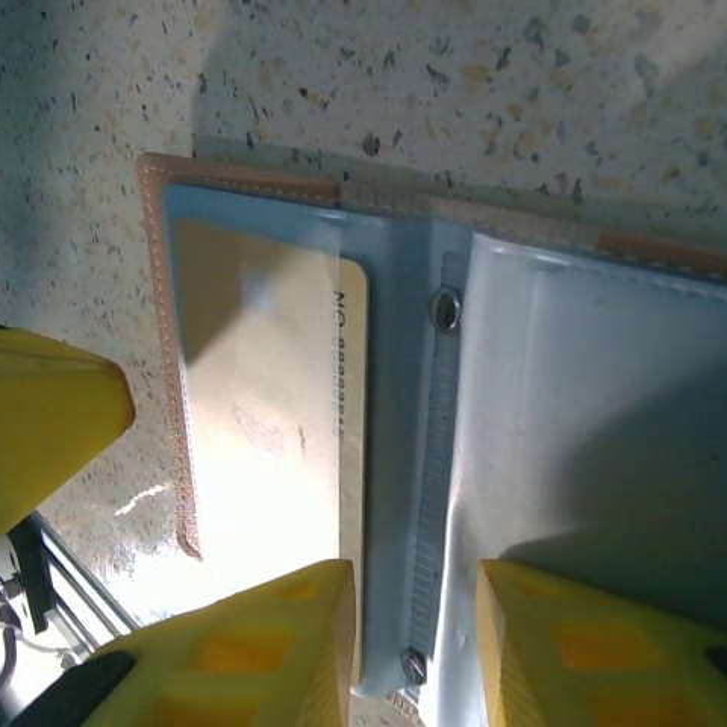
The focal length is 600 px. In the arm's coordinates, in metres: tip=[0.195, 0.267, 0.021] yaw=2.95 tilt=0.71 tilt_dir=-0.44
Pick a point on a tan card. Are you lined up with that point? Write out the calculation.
Tan card: pixel (261, 394)
Spot straight below the gripper: (441, 569)
Error right in the picture: about -0.038 m
Error up in the picture: about 0.024 m
Picture right, in the arm's axes = (cos(yaw), sin(yaw)) = (cos(2.95), sin(2.95)) = (-0.982, 0.190)
Picture up, in the arm's axes = (-sin(yaw), cos(yaw)) = (-0.190, -0.982)
Move = error right * picture right + error up * picture up = -0.038 * (-0.982, 0.190) + 0.024 * (-0.190, -0.982) = (0.033, -0.031) m
Target = tip + move = (0.195, 0.267) + (0.033, -0.031) = (0.228, 0.236) m
Length of the move = sqrt(0.033^2 + (-0.031)^2) = 0.045 m
Lined up (within 0.02 m)? 0.045 >= 0.02, so no
